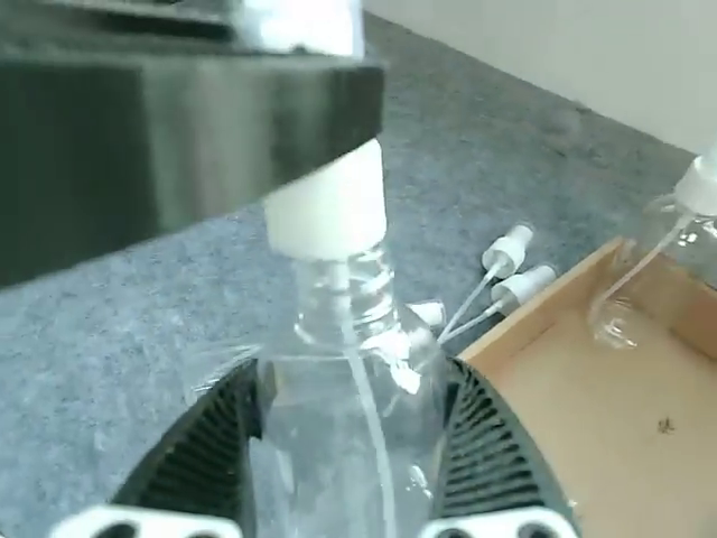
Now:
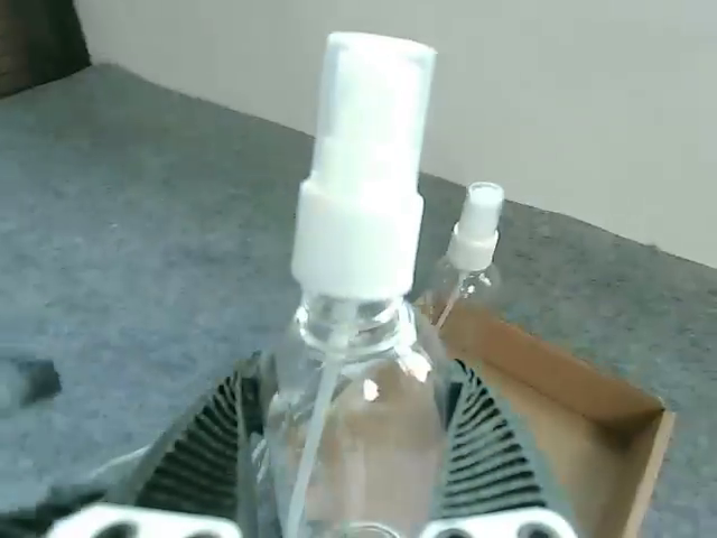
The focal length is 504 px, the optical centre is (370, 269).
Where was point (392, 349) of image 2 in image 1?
moved
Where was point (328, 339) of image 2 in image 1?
moved
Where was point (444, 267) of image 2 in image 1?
[661, 208]
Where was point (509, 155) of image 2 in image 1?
out of view
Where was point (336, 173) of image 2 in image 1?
moved
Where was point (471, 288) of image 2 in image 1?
[692, 237]
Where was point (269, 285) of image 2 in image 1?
[431, 210]
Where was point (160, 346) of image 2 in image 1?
hidden
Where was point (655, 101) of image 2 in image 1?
out of view
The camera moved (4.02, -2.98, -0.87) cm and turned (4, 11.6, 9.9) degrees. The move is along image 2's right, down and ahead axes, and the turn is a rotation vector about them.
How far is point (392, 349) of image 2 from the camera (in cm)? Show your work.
Same point in image 1: it moved, so can't triangulate
Depth ≈ 9.3 cm
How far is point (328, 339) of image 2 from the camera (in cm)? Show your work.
Same point in image 1: it moved, so can't triangulate
Depth ≈ 9.2 cm
